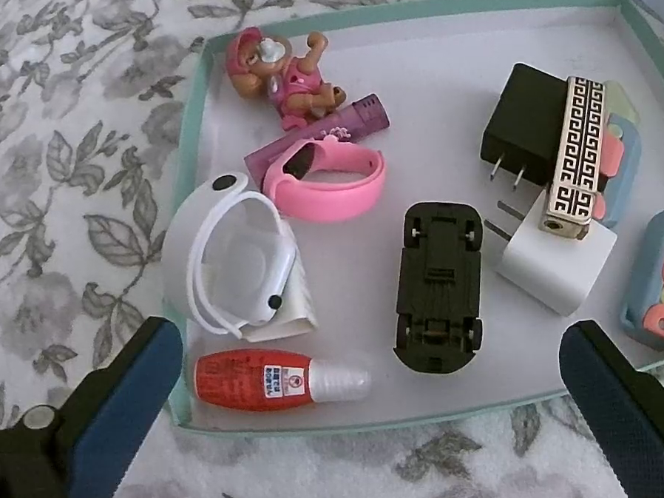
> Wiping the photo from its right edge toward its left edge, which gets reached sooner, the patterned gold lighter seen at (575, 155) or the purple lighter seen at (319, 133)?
The patterned gold lighter.
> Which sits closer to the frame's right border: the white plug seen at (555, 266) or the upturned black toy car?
The white plug.
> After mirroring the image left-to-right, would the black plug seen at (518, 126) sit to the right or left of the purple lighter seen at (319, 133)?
Left.
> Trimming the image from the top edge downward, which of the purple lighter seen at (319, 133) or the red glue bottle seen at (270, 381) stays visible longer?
The red glue bottle.
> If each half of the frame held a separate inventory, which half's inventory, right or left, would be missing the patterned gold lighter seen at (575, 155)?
Left.
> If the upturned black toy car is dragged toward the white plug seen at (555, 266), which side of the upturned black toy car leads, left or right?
Right.
